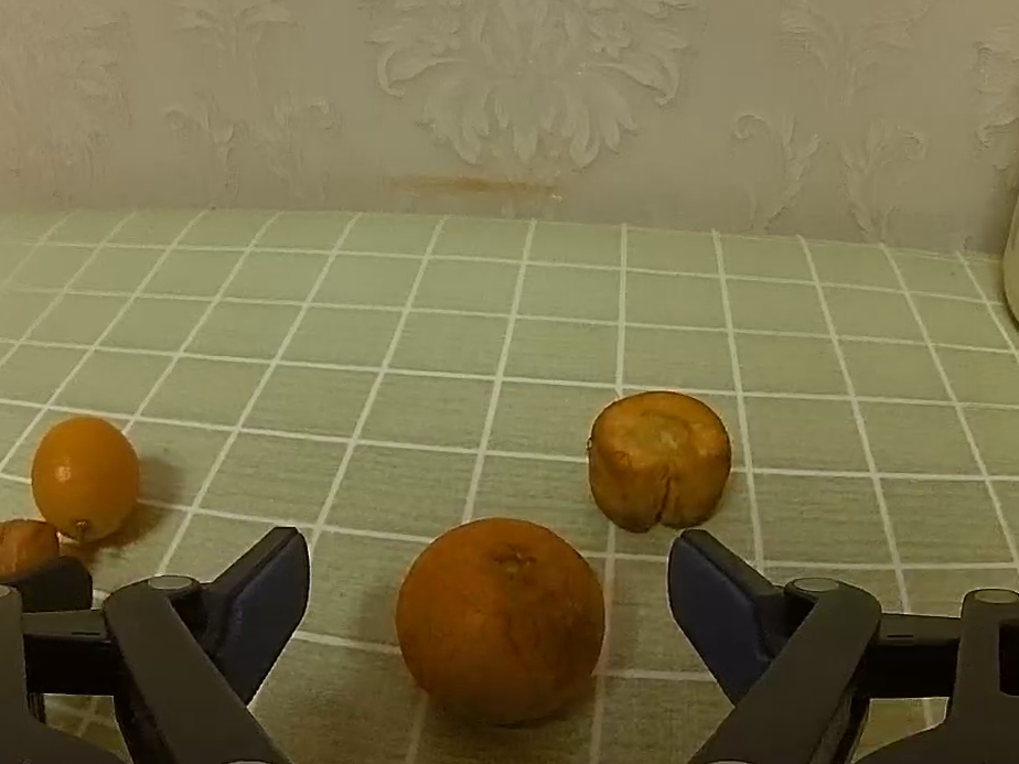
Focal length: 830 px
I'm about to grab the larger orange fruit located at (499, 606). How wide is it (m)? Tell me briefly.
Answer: Best guess: 0.042 metres.
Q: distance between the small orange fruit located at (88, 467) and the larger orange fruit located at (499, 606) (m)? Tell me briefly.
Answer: The distance is about 0.118 metres.
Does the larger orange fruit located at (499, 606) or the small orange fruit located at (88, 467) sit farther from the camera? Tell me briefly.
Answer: That would be the small orange fruit.
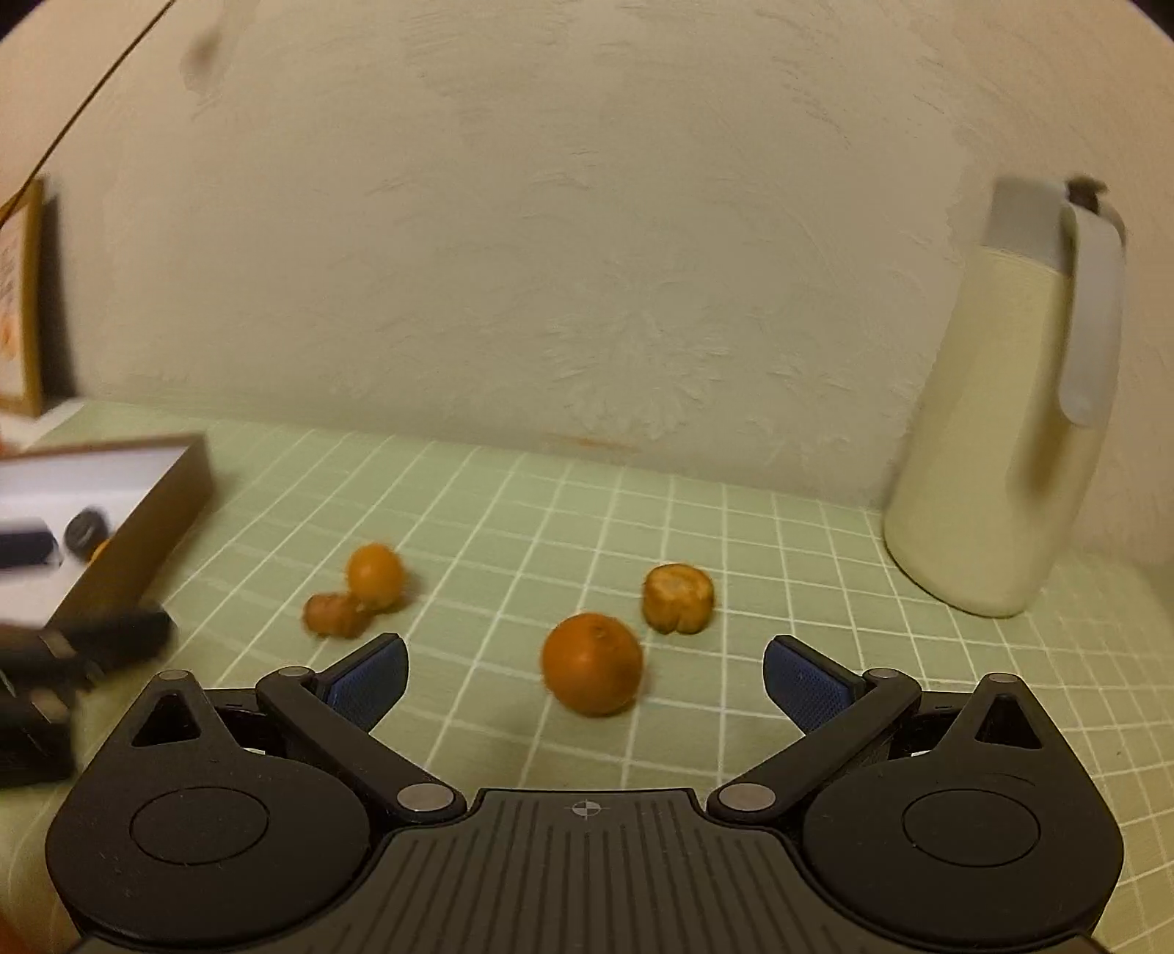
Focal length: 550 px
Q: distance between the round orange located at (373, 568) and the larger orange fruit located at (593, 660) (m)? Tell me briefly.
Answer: The distance is about 0.122 metres.
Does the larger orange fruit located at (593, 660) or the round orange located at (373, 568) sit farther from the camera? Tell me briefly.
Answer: That would be the round orange.
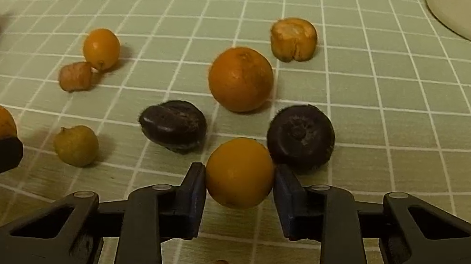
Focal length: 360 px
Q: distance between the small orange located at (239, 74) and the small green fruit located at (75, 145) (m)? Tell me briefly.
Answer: The distance is about 0.110 metres.
